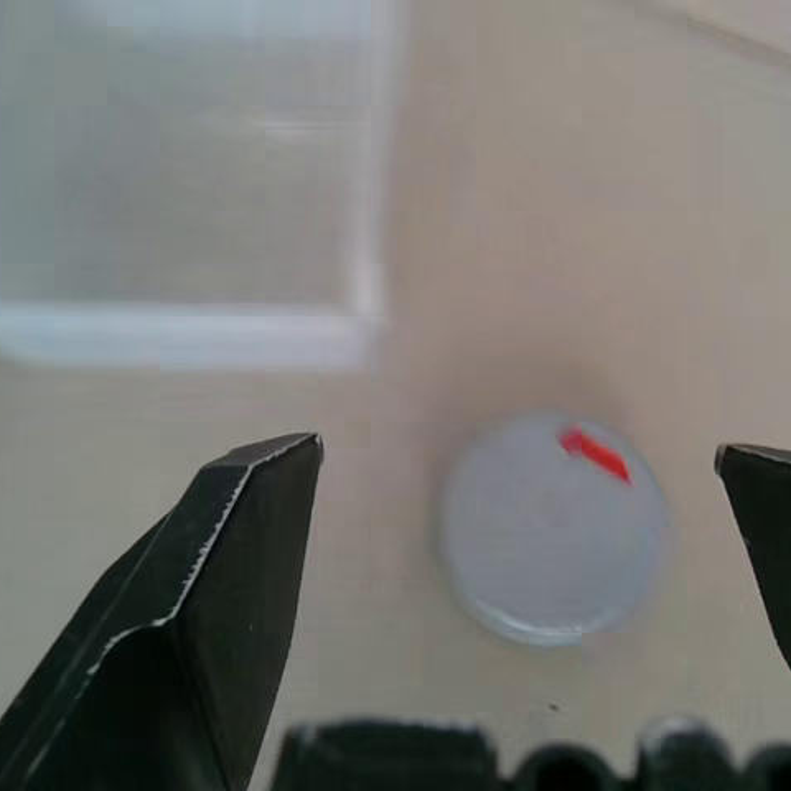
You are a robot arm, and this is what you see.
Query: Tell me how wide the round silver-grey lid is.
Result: ~4.9cm
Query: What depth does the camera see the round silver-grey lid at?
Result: ~14.6cm
